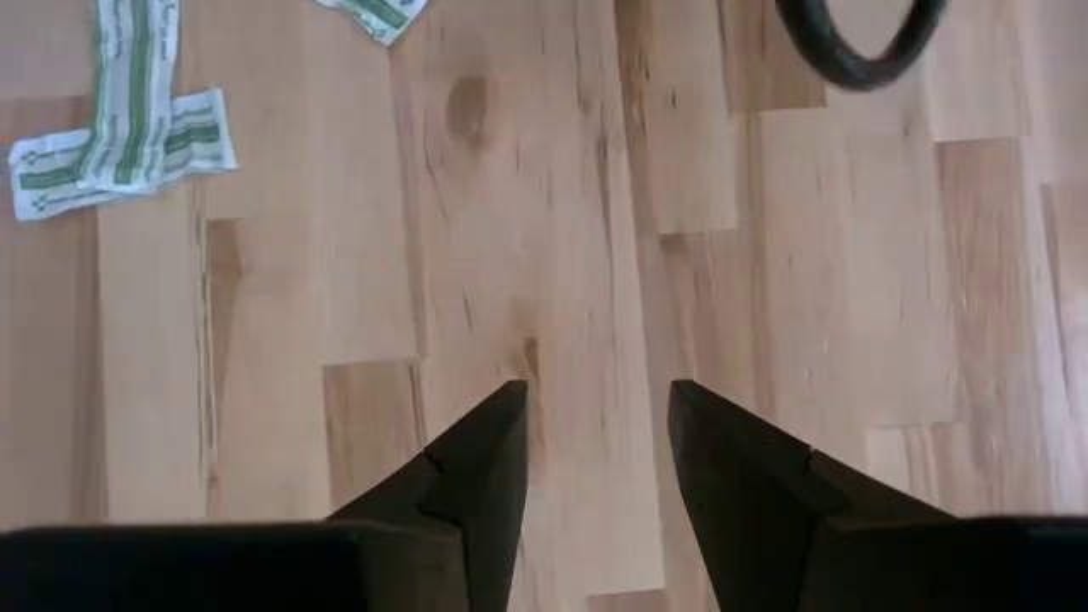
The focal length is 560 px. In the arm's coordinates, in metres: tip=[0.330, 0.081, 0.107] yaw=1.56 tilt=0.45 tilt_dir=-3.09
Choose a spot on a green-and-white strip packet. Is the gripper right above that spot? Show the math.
Green-and-white strip packet: at (141, 70)
Going straight down, the gripper lands at: (583, 377)
Gap right in the image ≈ -0.184 m
Gap up in the image ≈ 0.126 m
Image right, in the arm's axes = (cos(yaw), sin(yaw)) = (cos(1.56), sin(1.56)) = (0.011, 1.000)
Image up, in the arm's axes = (-sin(yaw), cos(yaw)) = (-1.000, 0.011)
Move = gap right · image right + gap up · image up = -0.184 · (0.011, 1.000) + 0.126 · (-1.000, 0.011) = (-0.128, -0.183) m
Target = tip + move = (0.330, 0.081) + (-0.128, -0.183) = (0.202, -0.102) m
Length of the move = √((-0.128)² + (-0.183)²) = 0.223 m
Lined up (within 0.02 m)? 0.223 ≥ 0.02, so no
